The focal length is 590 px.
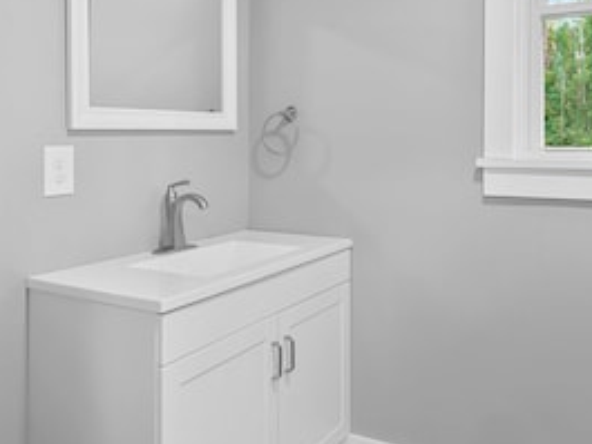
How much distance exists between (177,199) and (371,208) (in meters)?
0.68

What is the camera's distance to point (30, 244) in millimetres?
1614

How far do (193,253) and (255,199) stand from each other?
0.48 m

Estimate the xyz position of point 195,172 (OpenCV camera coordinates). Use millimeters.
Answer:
(-353, -192, 2129)

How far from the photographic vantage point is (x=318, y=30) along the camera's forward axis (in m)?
2.15

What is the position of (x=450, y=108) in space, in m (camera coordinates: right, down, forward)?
(0.53, -0.39, 1.93)

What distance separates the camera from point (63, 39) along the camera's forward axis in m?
1.61

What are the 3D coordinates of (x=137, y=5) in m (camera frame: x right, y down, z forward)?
(-0.50, -0.69, 1.80)

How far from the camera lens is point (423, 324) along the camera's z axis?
2093 millimetres

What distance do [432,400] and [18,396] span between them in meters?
1.27

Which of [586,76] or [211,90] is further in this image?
[211,90]

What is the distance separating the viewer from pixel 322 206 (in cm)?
224

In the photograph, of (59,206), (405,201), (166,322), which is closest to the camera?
(166,322)

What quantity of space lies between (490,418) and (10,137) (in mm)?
1679

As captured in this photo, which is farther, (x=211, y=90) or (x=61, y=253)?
(x=211, y=90)

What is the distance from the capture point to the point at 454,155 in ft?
6.37

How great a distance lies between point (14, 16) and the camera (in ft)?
4.88

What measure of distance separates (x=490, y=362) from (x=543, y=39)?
3.54 ft

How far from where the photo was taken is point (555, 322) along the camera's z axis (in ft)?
6.07

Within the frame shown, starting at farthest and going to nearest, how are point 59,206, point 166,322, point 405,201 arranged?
point 405,201
point 59,206
point 166,322

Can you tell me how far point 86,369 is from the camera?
1.55 meters

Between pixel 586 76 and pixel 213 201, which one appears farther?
pixel 213 201

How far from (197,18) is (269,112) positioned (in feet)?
1.54
